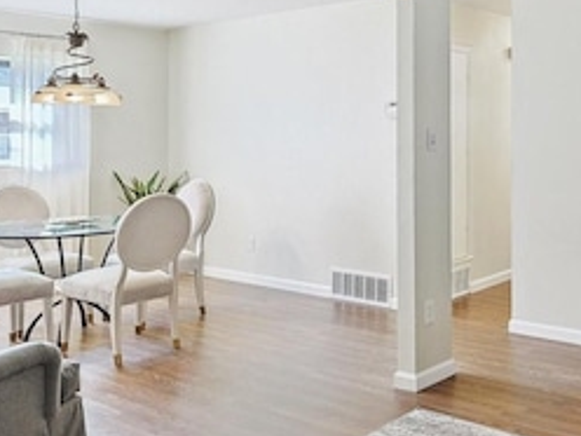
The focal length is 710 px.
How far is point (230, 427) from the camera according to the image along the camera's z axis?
3.50 meters

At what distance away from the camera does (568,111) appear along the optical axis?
4.19 meters

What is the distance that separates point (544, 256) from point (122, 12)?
418 centimetres

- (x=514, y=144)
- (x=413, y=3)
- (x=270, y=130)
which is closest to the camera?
(x=413, y=3)

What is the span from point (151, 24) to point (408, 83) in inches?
163

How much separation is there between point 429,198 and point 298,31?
2928 millimetres

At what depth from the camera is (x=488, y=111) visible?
5881 millimetres

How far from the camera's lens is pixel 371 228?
18.9 ft

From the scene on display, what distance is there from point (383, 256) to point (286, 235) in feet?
3.55

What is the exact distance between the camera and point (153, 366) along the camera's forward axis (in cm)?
450

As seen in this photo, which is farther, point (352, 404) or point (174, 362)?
point (174, 362)

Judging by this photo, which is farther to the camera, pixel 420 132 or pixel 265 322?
pixel 265 322

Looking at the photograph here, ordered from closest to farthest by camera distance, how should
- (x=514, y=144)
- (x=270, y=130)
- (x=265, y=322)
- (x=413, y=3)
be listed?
(x=413, y=3)
(x=514, y=144)
(x=265, y=322)
(x=270, y=130)

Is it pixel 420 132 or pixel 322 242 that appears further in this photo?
pixel 322 242

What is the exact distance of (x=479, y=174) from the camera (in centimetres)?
582

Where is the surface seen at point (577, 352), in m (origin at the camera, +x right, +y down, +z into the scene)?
(1.72, 0.83, 4.13)

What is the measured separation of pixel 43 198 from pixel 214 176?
4.74ft

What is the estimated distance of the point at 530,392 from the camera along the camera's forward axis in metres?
3.57

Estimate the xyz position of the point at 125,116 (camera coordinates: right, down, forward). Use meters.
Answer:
(-1.48, -0.99, 7.23)

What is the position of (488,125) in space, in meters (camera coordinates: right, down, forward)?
(1.70, -0.79, 5.89)

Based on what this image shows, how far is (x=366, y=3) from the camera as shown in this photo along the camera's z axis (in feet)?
18.3

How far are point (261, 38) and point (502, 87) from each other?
2208 mm

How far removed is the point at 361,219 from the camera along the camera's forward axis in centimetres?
582
